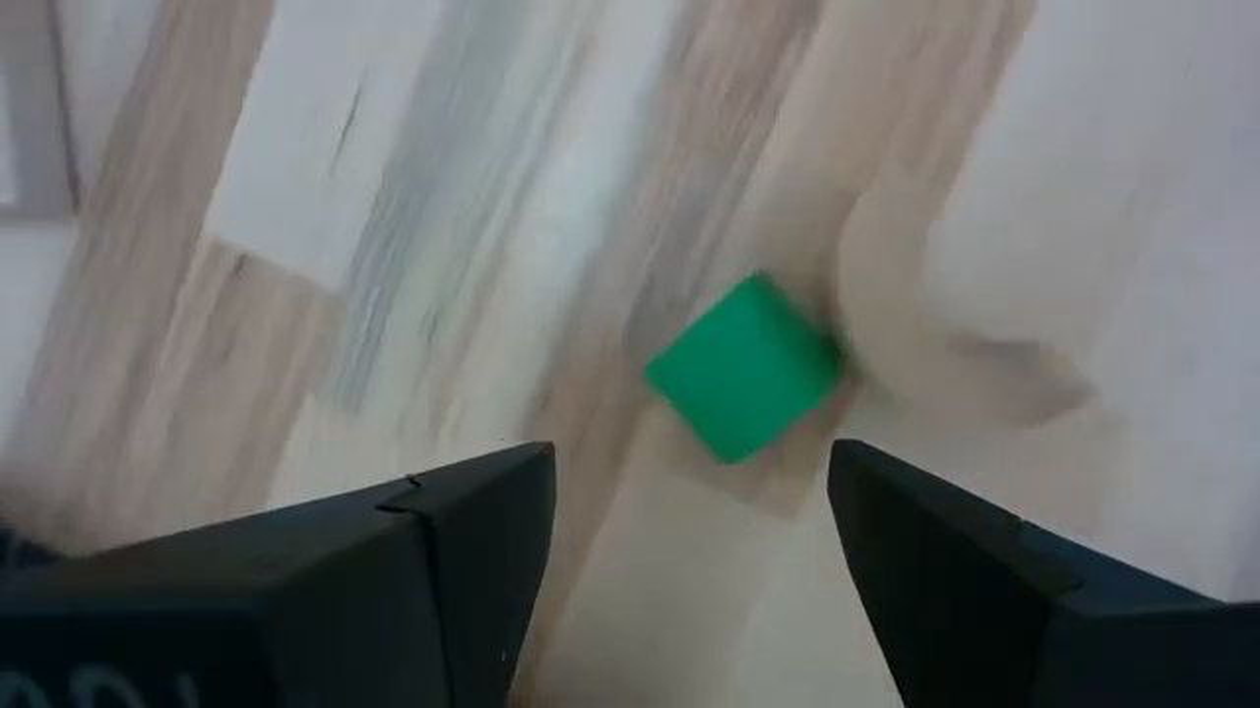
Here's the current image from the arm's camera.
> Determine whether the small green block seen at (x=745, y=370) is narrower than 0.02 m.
Nope
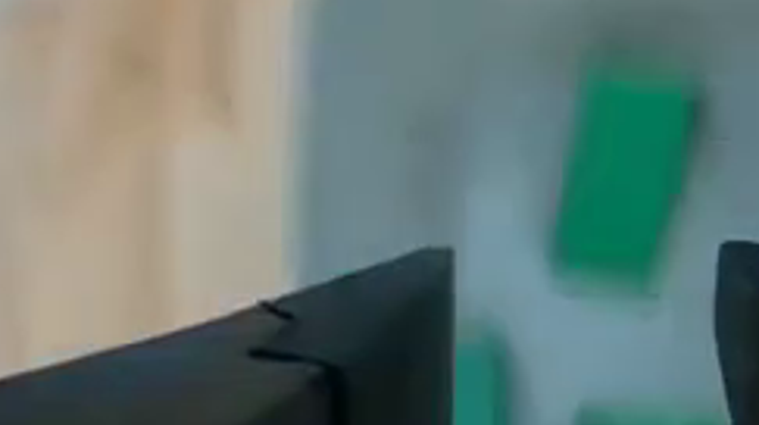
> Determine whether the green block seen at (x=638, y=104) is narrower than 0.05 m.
Yep
